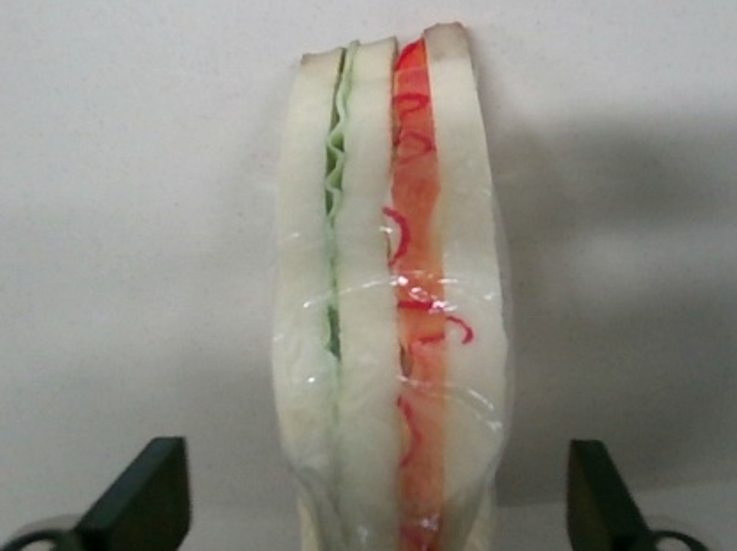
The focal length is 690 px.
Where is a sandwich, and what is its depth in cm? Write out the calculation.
Location: (391, 332)
Endpoints: (273, 335), (508, 335)
Size in the image = 508 - 273 = 235 px
Actual size ≈ 4.6 cm
Depth = focal length * actual size / size in the image = 690 * 4.6 / 235 = 13.5 cm
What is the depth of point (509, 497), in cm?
22.8
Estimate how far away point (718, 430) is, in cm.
21.6
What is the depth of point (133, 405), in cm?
22.6
